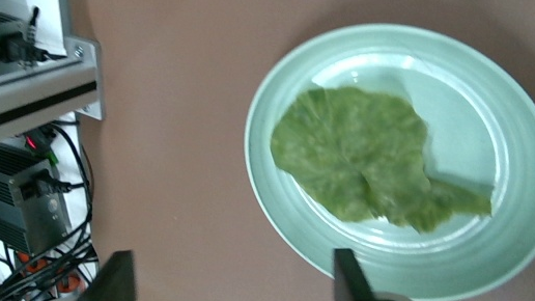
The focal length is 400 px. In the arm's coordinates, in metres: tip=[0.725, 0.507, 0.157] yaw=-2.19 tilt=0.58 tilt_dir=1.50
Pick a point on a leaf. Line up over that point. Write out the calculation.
Leaf: at (348, 143)
Going straight down, the gripper lands at: (340, 130)
Offset right in the picture ~ 0.007 m
Offset up in the picture ~ -0.008 m
Picture right, in the arm's axes = (cos(yaw), sin(yaw)) = (cos(-2.19), sin(-2.19)) = (-0.580, -0.814)
Picture up, in the arm's axes = (-sin(yaw), cos(yaw)) = (0.814, -0.580)
Move = offset right * picture right + offset up * picture up = 0.007 * (-0.580, -0.814) + (-0.008) * (0.814, -0.580) = (-0.011, -0.001) m
Goal = tip + move = (0.725, 0.507) + (-0.011, -0.001) = (0.714, 0.506) m
Distance to move = sqrt((-0.011)**2 + (-0.001)**2) = 0.011 m
Already lined up (within 0.02 m)? 0.011 < 0.02, so yes
